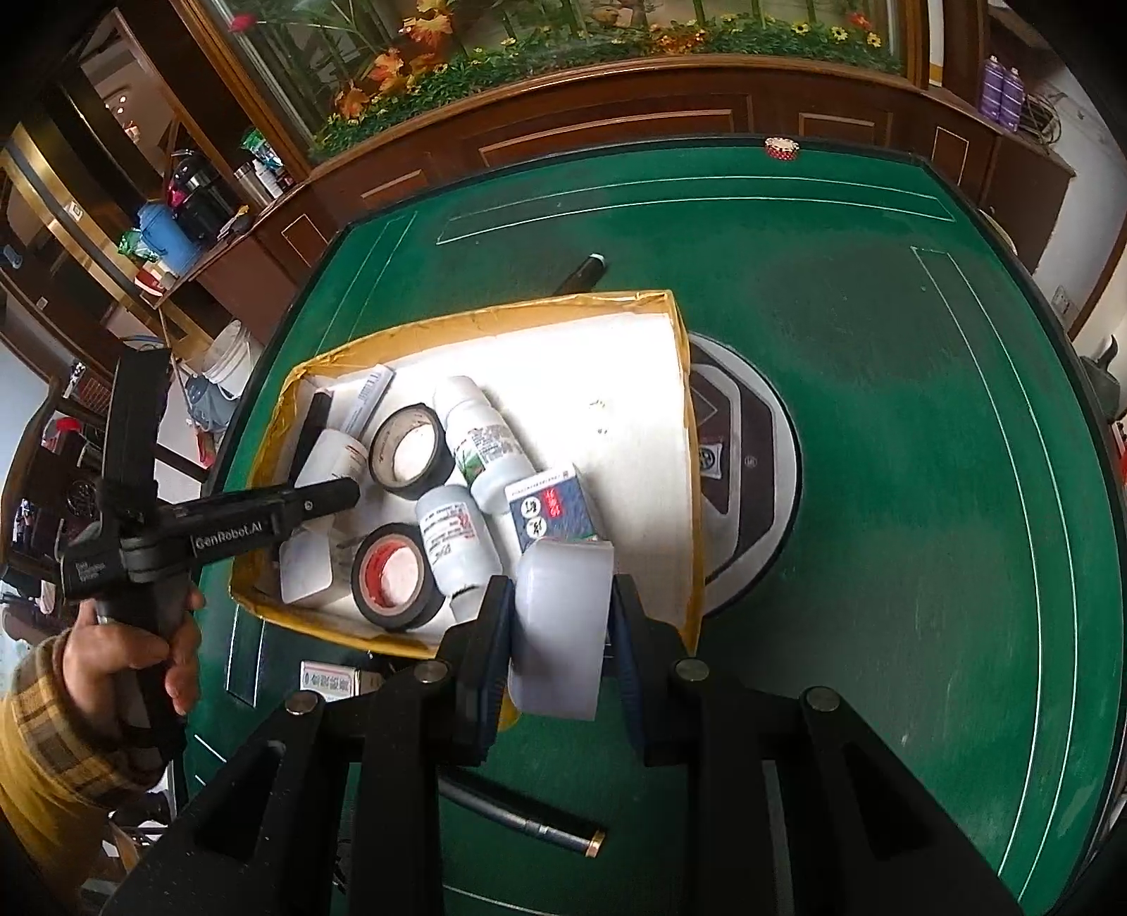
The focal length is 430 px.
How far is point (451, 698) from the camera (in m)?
0.069
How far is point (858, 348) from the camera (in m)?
0.222
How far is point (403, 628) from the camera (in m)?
0.212
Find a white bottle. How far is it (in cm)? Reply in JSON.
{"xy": [491, 459], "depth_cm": 20.7}
